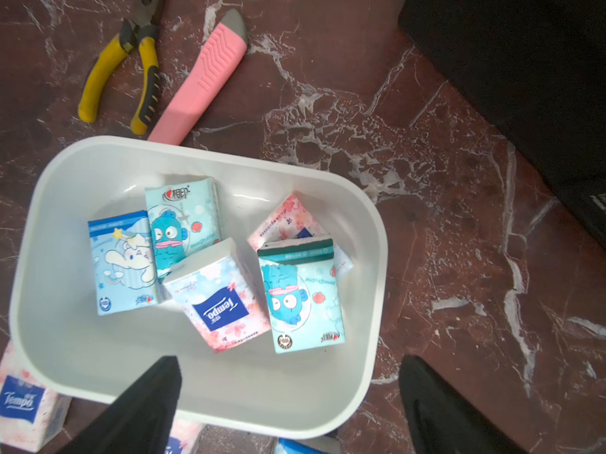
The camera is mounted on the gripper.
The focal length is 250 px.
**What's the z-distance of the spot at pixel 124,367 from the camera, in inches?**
around 7.4 in

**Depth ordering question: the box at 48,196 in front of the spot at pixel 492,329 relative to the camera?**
yes

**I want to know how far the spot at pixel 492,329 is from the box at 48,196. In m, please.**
around 0.372 m

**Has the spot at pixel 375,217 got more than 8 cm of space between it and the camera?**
yes

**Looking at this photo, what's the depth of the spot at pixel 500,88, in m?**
around 0.213 m

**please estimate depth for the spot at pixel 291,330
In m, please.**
around 0.184 m

